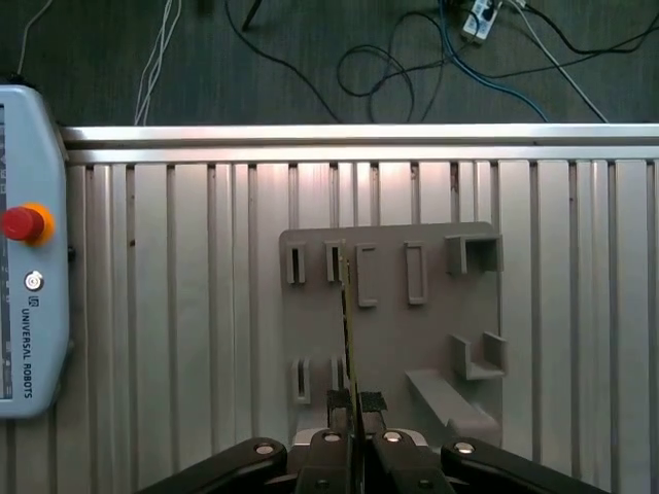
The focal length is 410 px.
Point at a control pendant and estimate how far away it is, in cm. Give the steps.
Position in the image: (31, 341)
Opposite edges: (35, 90), (35, 416)
Span in pixels = 416 - 90 = 326 px
Physical span ≈ 29.0 cm
Depth = focal length * physical span / span in pixels = 410 * 29.0 / 326 = 36.5 cm
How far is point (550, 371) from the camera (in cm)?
40.1
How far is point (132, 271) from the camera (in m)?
0.401
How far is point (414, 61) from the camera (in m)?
1.250
